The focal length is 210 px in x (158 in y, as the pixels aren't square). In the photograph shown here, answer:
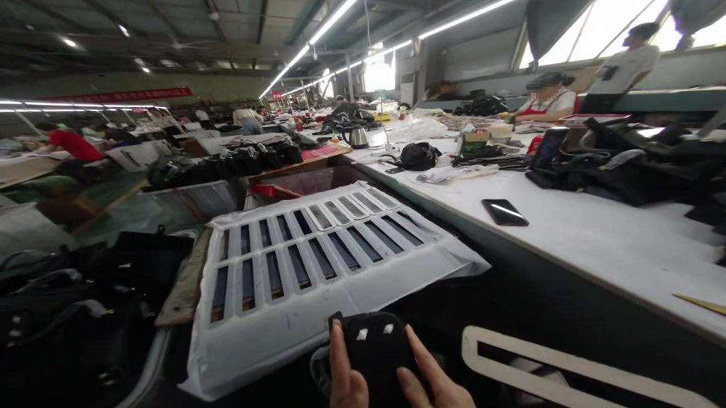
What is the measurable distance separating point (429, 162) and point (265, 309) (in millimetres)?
964

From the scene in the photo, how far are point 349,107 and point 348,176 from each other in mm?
1612

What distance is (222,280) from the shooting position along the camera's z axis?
617 mm

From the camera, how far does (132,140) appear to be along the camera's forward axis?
5.241m

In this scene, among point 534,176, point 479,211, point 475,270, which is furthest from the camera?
point 534,176

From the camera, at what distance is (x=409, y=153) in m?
1.061

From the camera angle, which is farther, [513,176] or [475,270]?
[513,176]

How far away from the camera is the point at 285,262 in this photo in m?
0.660

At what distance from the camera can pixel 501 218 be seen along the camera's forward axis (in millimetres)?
633

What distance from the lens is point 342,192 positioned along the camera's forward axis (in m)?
1.050

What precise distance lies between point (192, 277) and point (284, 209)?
456 millimetres

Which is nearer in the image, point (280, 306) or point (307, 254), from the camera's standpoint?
point (280, 306)

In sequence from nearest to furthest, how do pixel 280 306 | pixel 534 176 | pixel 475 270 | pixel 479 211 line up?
1. pixel 280 306
2. pixel 475 270
3. pixel 479 211
4. pixel 534 176

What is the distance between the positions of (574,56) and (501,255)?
488.3 centimetres

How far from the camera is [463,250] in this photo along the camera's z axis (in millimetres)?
644

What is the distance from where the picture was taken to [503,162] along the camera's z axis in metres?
0.989

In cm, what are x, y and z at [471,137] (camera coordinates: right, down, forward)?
(54.8, -45.1, 107.9)

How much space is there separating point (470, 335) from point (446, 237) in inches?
15.80

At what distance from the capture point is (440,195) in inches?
31.10

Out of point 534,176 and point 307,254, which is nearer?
point 307,254

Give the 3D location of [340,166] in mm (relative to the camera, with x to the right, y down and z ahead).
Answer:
(-176, -393, 1616)

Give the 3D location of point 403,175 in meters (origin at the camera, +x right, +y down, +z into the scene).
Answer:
(0.190, -0.178, 0.985)

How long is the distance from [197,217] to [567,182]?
1.958 meters
